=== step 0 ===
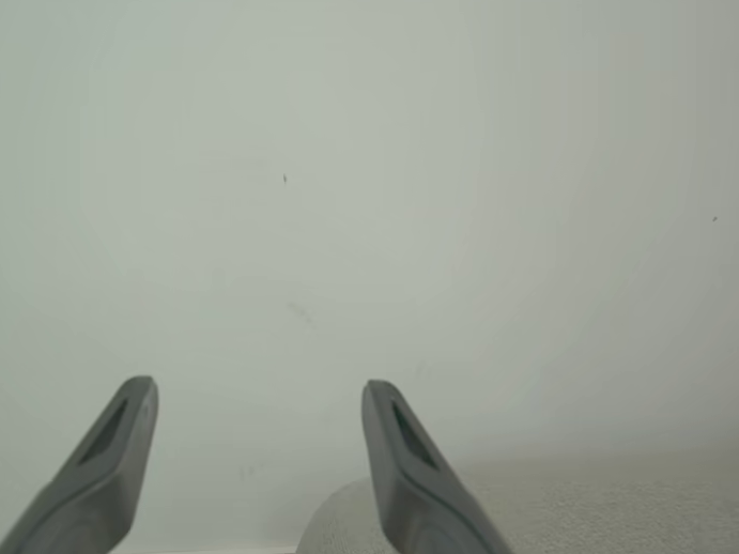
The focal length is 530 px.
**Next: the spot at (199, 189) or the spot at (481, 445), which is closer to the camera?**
spot at (199, 189)

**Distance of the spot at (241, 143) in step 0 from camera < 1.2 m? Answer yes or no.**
Yes

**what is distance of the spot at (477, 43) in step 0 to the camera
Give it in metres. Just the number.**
0.647

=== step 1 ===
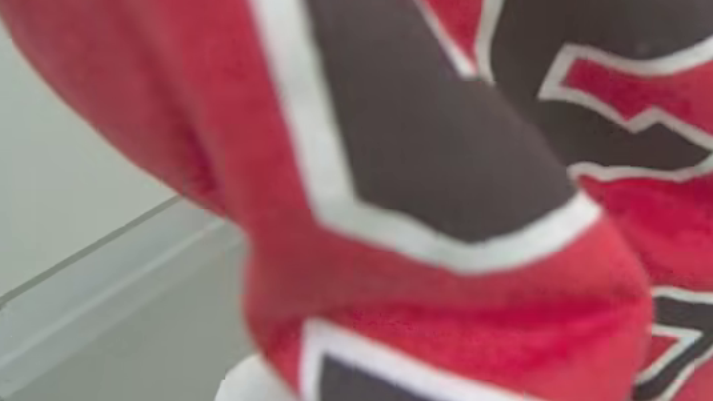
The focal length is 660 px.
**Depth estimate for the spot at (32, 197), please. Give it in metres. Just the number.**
0.729

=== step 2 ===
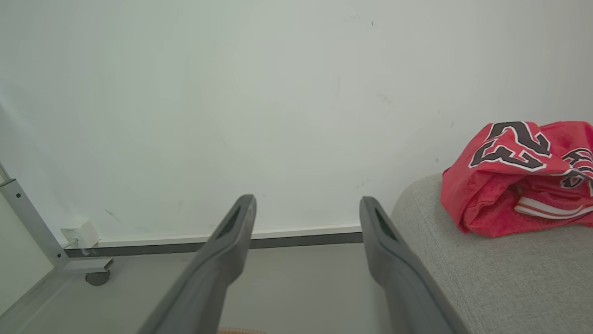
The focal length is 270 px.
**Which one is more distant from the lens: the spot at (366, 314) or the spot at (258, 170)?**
spot at (258, 170)

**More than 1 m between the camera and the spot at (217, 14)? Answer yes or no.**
No

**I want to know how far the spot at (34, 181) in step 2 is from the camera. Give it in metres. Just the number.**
0.884

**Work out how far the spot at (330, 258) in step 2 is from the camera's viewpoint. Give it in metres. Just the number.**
0.775

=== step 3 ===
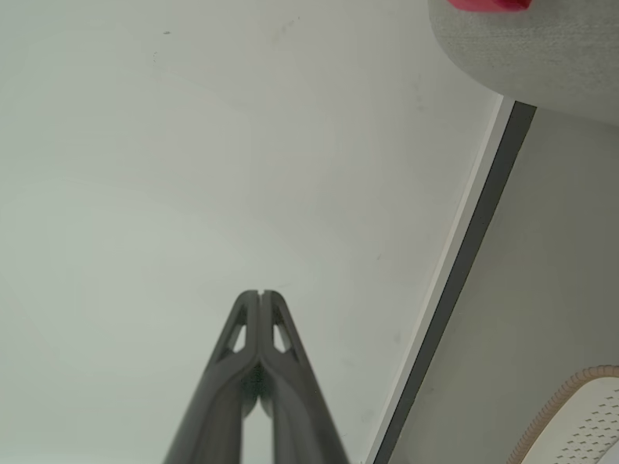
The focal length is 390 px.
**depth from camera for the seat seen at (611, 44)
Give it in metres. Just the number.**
0.211

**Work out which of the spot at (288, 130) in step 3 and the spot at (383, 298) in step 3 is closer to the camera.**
spot at (288, 130) in step 3

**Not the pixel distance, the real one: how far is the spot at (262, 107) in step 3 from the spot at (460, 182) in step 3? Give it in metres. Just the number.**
0.364

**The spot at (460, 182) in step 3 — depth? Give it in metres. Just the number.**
0.708

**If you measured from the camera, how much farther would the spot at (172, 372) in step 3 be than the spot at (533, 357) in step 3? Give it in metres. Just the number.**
0.150

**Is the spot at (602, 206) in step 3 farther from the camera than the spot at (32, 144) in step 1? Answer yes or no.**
No

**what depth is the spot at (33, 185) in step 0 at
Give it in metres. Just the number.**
0.553

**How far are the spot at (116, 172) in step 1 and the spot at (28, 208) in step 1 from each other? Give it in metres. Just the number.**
0.086

